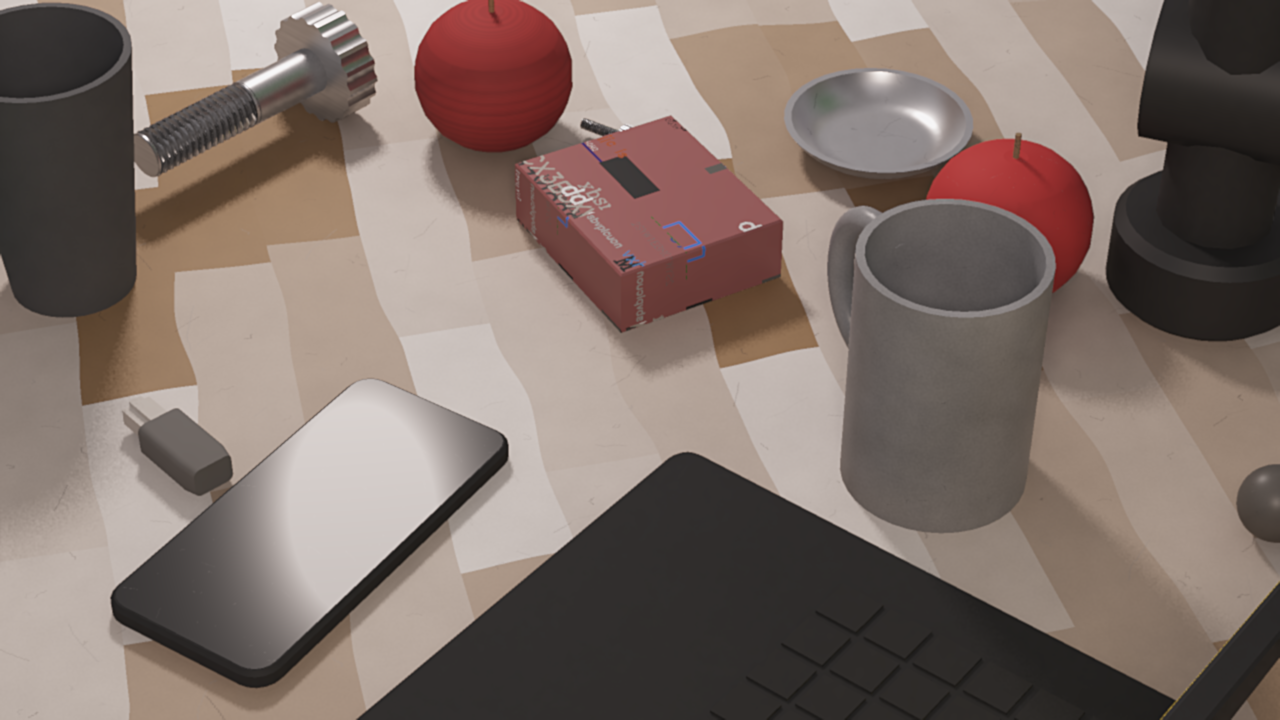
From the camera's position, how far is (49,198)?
0.930 metres

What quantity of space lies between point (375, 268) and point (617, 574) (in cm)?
20.8

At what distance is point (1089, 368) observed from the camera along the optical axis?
0.952m

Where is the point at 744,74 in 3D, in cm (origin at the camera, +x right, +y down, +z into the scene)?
(4.5, -12.4, 110.9)

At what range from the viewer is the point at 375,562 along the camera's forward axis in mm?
856

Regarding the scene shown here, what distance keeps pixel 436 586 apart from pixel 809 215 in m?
0.255

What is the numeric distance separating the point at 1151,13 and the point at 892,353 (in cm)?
37.6

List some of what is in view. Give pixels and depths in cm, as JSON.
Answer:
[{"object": "plug", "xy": [179, 446], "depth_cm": 89.3}, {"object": "bolt", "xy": [301, 74], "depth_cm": 105.1}]

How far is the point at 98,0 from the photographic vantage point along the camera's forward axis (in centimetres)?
115.3

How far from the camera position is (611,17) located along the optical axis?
1145 mm

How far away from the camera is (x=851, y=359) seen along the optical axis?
2.847ft

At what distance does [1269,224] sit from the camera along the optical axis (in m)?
0.956

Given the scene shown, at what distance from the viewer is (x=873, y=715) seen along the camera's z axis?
31.36 inches

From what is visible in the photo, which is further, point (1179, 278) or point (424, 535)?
point (1179, 278)

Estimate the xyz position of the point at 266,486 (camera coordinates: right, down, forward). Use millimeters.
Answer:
(-130, 44, 885)

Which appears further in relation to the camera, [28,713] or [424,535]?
[424,535]

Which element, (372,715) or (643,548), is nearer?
(372,715)

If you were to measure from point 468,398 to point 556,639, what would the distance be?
0.141 meters
